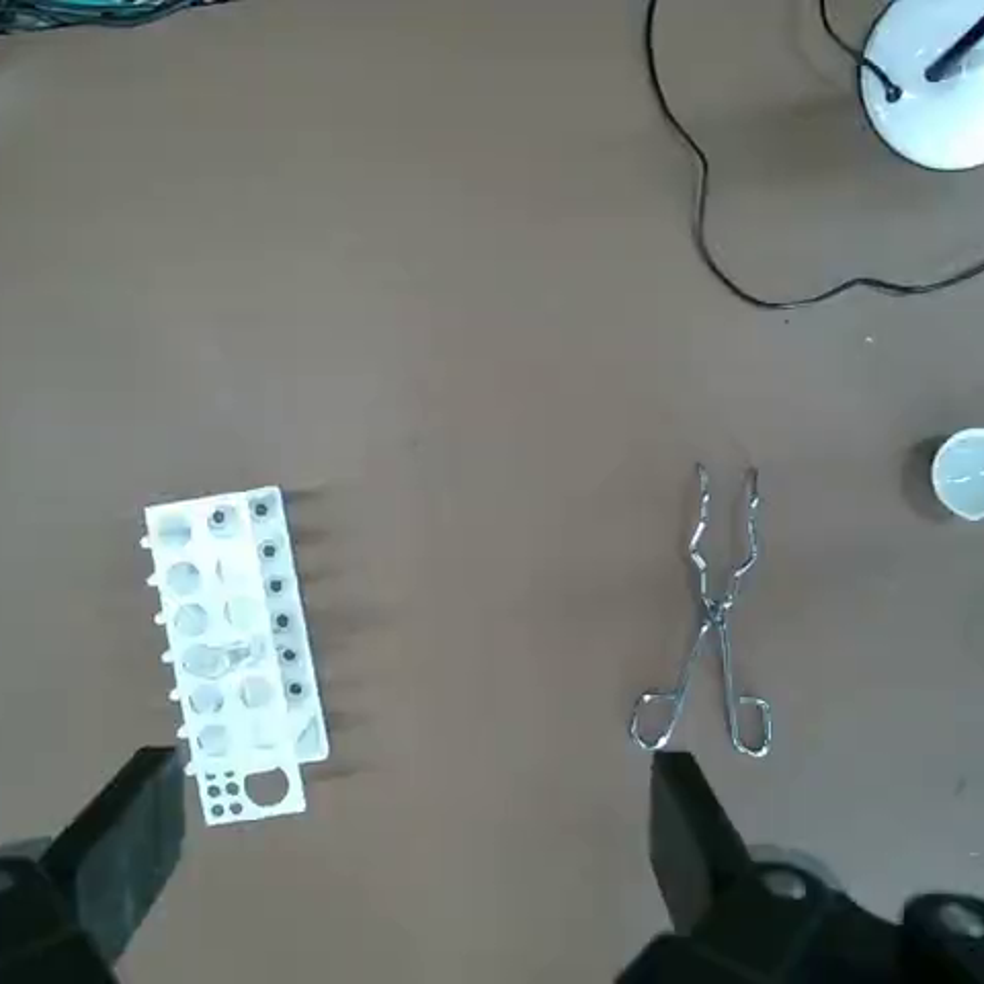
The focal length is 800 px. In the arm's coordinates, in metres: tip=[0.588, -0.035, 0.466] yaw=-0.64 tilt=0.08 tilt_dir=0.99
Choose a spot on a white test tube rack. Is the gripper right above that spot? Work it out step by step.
White test tube rack: pixel (230, 628)
Where the gripper would land: (467, 540)
Gap right in the picture ≈ -0.158 m
Gap up in the picture ≈ -0.050 m
Picture right, in the arm's axes = (cos(yaw), sin(yaw)) = (cos(-0.64), sin(-0.64)) = (0.802, -0.597)
Picture up, in the arm's axes = (-sin(yaw), cos(yaw)) = (0.597, 0.802)
Move = gap right × picture right + gap up × picture up = -0.158 × (0.802, -0.597) + (-0.050) × (0.597, 0.802) = (-0.157, 0.054) m
New position = tip + move = (0.588, -0.035) + (-0.157, 0.054) = (0.431, 0.019) m
Distance to move = √((-0.157)² + 0.054²) = 0.166 m
Lined up (within 0.02 m)? 0.166 ≥ 0.02, so no
